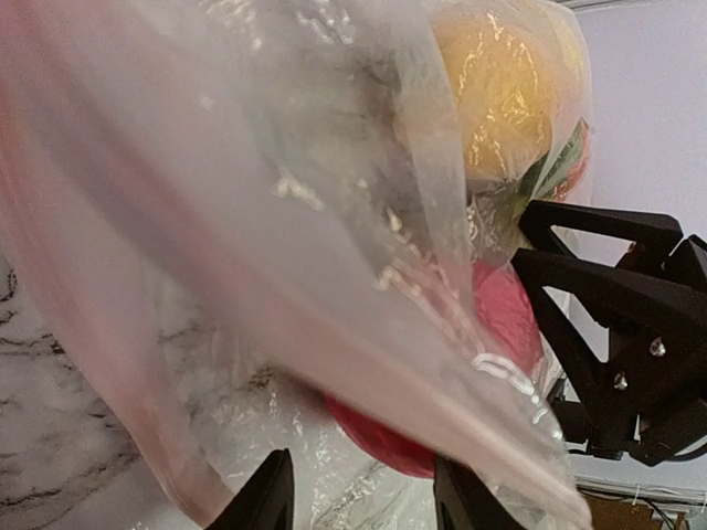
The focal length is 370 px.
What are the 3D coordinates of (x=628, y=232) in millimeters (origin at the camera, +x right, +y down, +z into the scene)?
(123, -19, 141)

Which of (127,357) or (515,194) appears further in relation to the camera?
(515,194)

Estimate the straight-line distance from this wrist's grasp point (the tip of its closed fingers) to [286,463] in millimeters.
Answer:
21

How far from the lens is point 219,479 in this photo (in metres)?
0.10

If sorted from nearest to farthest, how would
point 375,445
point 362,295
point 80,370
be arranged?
point 80,370 → point 375,445 → point 362,295

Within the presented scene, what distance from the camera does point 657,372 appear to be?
0.327 ft

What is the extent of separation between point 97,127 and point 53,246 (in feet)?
0.10

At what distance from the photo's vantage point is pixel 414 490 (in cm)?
18.9

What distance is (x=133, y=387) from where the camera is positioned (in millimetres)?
81

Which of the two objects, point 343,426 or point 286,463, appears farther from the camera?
point 343,426

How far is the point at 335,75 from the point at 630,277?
0.14 meters

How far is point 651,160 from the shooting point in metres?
0.52

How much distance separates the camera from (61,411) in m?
0.07

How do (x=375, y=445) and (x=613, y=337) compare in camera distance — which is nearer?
(x=375, y=445)

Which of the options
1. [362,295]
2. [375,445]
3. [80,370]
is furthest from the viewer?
[362,295]

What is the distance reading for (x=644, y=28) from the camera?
478 millimetres

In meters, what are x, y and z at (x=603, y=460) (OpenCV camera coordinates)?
(0.502, 0.388, 0.589)

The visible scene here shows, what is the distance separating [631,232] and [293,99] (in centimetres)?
15.5

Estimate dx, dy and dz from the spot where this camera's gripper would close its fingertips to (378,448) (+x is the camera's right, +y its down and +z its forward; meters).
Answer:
(0.005, 0.002, 0.015)

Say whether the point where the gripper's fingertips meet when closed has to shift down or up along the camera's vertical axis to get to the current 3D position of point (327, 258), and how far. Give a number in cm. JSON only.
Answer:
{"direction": "up", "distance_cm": 5.8}

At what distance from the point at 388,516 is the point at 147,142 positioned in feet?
0.65

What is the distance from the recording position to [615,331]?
5.99 inches

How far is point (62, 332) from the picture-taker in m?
0.07

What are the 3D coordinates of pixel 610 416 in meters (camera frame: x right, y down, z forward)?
(0.098, 0.057, 0.117)

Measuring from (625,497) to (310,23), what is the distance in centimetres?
89.6

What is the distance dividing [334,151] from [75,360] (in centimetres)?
11.1

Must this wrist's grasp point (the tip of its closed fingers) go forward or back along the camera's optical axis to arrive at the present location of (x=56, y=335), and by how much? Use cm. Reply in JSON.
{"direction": "back", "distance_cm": 2.7}
